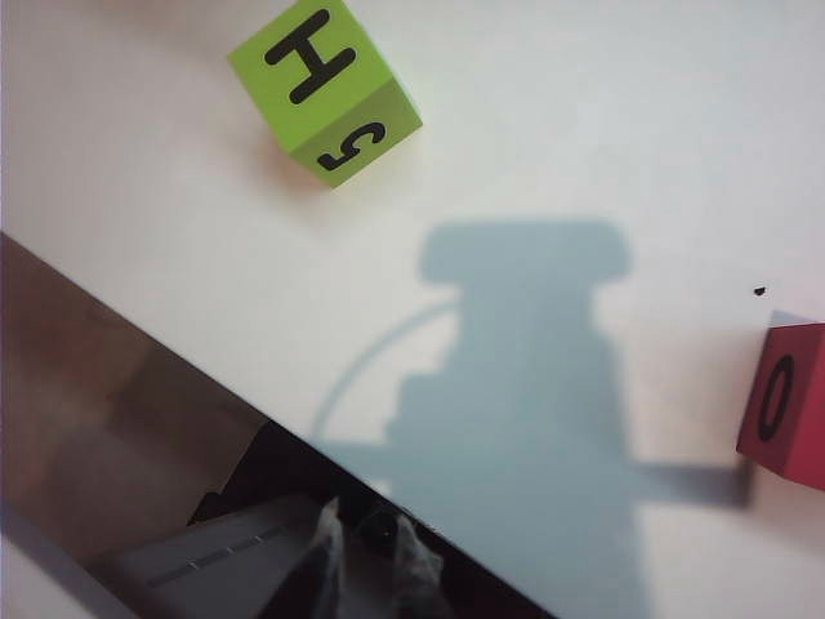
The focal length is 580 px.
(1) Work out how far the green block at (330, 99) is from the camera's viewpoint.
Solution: 224 mm.
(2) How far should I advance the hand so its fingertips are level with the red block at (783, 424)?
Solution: 83 mm.
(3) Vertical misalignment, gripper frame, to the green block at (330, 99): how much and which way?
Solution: Up by 32 mm.
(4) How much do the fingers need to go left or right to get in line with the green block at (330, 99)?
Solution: Left by 29 mm.
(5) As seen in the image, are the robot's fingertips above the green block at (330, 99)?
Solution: No.
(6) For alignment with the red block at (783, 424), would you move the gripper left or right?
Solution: Right.
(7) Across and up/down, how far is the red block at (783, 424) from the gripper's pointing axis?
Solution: Right by 125 mm, down by 50 mm.
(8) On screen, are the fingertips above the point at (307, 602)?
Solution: Yes.
